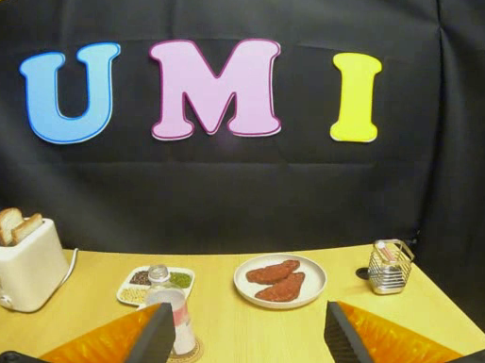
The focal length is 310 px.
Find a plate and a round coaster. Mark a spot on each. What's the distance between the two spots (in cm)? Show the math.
Plate: pixel (317, 278), depth: about 60.9 cm
Round coaster: pixel (178, 360), depth: about 39.1 cm
Difference in the image plane: about 26.2 cm
Depth difference = 60.9 - 39.1 = 21.8 cm
Total distance = sqrt(difference in the image plane^2 + depth difference^2) = sqrt(26.2^2 + 21.8^2) = 34.1 cm
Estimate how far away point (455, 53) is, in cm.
73.9
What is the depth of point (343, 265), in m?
0.689
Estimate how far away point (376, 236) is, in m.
0.931
